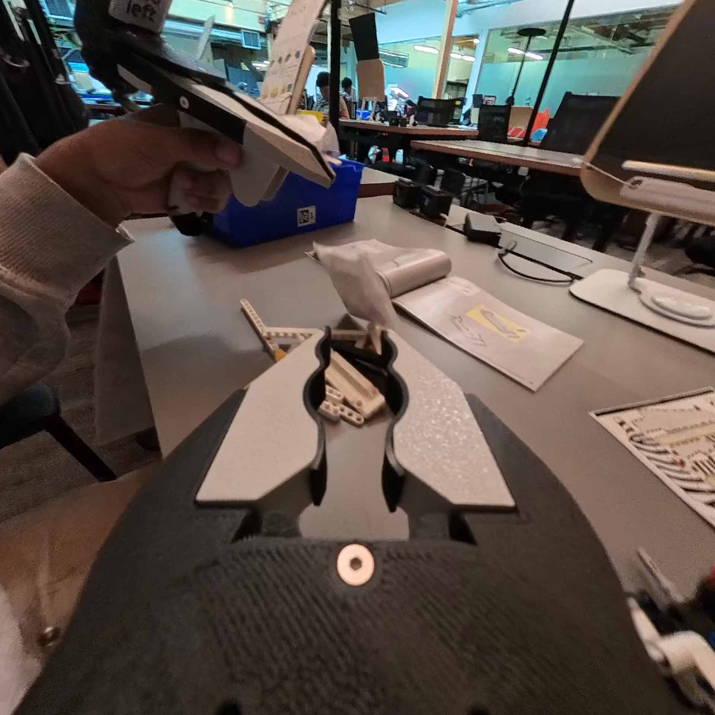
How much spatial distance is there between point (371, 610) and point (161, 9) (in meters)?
0.353

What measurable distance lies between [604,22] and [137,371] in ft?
25.725

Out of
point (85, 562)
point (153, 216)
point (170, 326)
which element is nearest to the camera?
point (85, 562)

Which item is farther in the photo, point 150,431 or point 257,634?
point 150,431

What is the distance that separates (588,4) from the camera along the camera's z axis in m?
4.747

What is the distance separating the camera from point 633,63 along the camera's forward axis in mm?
4419

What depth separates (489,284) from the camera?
43.9cm

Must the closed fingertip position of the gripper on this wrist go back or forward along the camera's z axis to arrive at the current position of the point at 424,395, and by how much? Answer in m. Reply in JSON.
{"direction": "back", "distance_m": 0.060}

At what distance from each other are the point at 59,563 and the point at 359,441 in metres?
0.240

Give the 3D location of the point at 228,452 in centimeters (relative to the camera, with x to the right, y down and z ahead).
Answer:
(-3.2, 2.3, 7.3)

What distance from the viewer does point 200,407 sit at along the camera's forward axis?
234mm

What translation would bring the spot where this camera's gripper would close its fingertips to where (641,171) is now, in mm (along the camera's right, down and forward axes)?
(310, -188, 175)

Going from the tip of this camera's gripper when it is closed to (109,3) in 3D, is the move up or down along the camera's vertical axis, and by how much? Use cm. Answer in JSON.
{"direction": "up", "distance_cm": 20.7}

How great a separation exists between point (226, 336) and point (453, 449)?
283 mm

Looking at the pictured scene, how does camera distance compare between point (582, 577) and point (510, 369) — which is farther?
point (510, 369)

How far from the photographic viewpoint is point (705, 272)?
1593mm

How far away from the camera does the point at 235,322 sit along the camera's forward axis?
1.068 ft

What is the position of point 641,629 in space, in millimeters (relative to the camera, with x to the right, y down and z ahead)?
(108, 104, 114)

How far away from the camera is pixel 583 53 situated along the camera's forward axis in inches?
183.85

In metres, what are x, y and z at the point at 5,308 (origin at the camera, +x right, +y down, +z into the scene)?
(-0.238, -0.033, 0.203)

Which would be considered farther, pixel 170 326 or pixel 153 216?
pixel 153 216

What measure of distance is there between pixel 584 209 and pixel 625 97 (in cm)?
178.0

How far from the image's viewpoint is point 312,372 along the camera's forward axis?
0.334 ft

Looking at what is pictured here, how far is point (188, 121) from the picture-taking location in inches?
8.33

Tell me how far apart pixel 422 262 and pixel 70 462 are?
116.1 cm

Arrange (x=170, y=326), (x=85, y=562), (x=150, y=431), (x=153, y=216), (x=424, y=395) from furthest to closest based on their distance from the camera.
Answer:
(x=150, y=431)
(x=153, y=216)
(x=170, y=326)
(x=85, y=562)
(x=424, y=395)

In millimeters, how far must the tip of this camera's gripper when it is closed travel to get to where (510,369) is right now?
204
